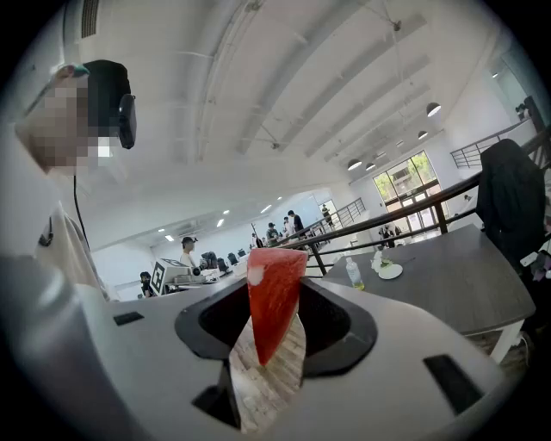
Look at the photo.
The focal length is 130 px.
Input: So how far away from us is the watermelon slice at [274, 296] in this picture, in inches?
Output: 3.2in.
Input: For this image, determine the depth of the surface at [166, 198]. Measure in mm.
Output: 2054mm.
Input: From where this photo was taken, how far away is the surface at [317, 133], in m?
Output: 3.778m.
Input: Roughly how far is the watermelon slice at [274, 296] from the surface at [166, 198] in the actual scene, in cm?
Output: 289.5cm.
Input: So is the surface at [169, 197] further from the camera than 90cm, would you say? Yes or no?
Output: Yes.
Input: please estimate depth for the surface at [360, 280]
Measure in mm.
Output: 628mm.
